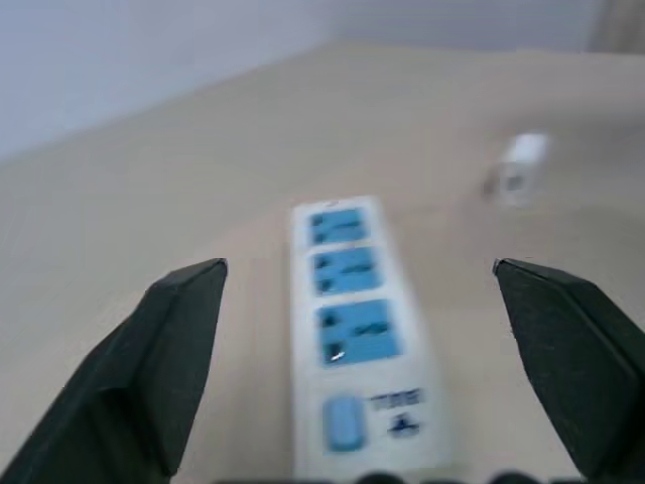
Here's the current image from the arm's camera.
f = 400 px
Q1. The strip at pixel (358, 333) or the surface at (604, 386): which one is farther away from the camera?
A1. the strip at pixel (358, 333)

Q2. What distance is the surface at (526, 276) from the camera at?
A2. 9 centimetres

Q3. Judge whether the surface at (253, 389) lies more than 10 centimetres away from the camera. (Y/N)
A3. Y

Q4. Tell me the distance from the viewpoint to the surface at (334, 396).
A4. 16 centimetres

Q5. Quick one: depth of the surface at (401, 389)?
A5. 15 centimetres

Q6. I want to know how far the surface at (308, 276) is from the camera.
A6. 21 centimetres

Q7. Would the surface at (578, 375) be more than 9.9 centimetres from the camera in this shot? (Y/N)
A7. N

